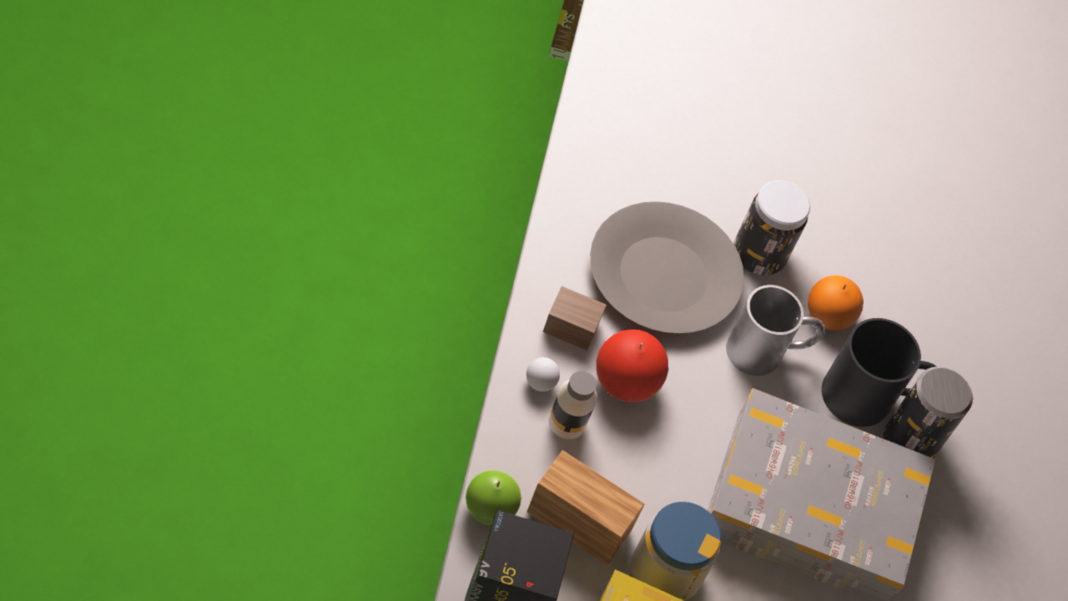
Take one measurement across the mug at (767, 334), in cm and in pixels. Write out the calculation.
Physical size ~ 10.7 cm
Opposite edges: (736, 367), (799, 302)
Size in the image = sqrt((799 - 736)**2 + (367 - 302)**2) = 91 px
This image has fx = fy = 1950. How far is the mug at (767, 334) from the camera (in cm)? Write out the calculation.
Distance = focal length * physical size / size in the image = 1950 * 10.7 / 91 = 229.3 cm
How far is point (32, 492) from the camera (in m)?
3.061
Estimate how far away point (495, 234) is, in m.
3.489
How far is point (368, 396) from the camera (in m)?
3.263
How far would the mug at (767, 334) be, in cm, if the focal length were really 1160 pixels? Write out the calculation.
Distance = focal length * physical size / size in the image = 1160 * 10.7 / 91 = 136.4 cm
